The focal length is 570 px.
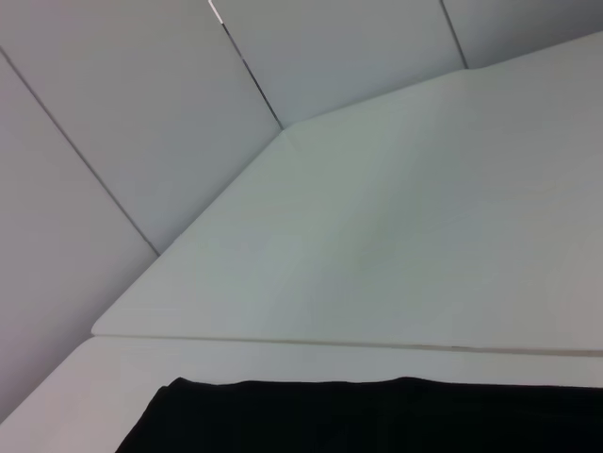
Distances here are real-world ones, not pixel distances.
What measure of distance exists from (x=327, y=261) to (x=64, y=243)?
0.440 metres

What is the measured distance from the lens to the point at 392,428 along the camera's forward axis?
396mm

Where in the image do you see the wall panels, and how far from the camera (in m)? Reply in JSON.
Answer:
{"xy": [142, 112], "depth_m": 0.946}

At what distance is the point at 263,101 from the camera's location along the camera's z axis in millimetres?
1140

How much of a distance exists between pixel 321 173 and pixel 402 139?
0.438 feet

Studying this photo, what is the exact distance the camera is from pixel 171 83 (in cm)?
98.5

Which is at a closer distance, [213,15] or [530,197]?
[530,197]

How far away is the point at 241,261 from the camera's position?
75.6 centimetres

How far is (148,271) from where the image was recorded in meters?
0.910

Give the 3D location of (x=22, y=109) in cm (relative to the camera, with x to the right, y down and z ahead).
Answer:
(-40.0, -16.6, 81.1)

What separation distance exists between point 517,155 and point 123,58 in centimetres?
63.4

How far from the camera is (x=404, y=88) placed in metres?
0.985

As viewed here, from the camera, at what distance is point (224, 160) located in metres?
1.070

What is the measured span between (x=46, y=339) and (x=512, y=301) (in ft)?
2.200

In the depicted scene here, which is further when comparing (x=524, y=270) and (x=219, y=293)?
(x=219, y=293)

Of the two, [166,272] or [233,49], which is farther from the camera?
[233,49]

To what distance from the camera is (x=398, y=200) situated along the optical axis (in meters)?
0.667

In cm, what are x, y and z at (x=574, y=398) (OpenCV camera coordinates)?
(15.9, 10.1, 34.3)
